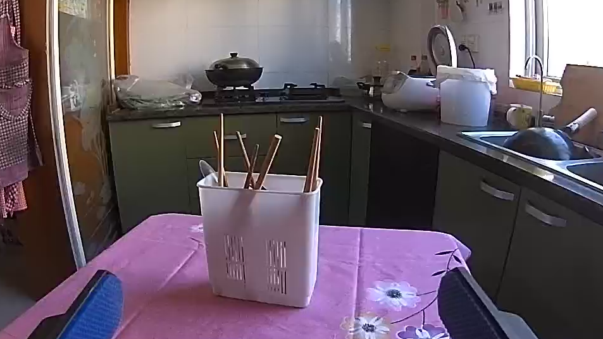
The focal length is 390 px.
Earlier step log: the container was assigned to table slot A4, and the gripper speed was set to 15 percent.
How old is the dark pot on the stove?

The photo can't show how old the pot is, so I can't tell.

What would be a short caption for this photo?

Utensil holder on a kitchen table

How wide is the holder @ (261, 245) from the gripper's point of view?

About 14 centimeters

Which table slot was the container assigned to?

The container was assigned to table slot A4.

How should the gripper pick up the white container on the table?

Grip it gently by its sides and keep it upright so the sticks inside don't fall out.

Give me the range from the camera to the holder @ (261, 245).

About 46 centimeters

